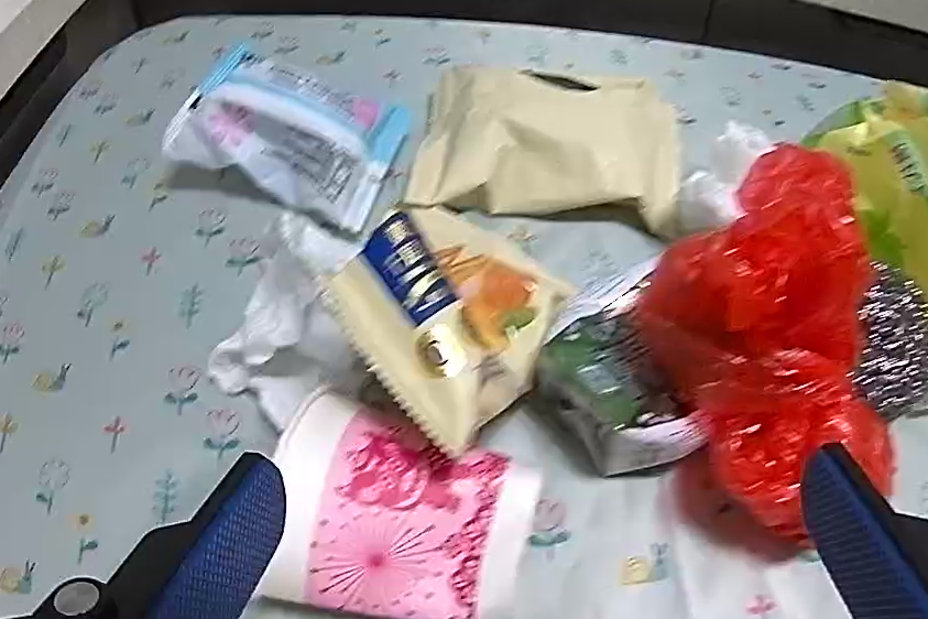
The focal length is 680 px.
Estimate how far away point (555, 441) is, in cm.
26.3
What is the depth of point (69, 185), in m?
0.332
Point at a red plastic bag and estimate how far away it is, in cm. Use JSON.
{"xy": [767, 338], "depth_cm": 21.3}
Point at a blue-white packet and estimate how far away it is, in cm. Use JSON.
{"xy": [294, 123], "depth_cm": 31.0}
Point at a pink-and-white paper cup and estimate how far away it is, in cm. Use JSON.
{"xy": [404, 525], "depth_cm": 19.6}
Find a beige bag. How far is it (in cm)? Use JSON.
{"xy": [547, 140], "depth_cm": 33.4}
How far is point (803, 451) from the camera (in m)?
0.211
